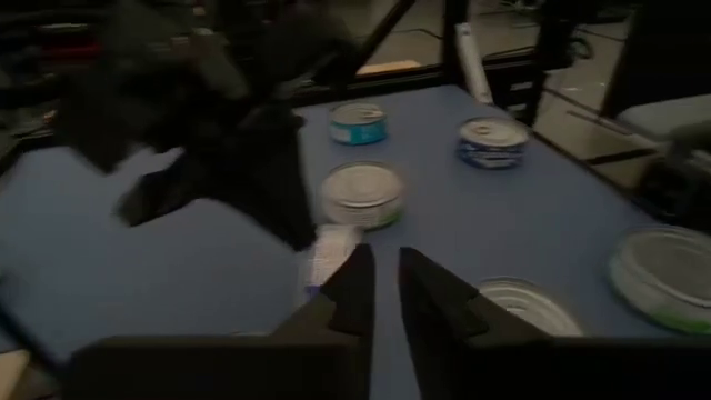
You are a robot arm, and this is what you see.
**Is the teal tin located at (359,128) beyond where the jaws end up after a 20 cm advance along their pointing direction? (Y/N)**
Y

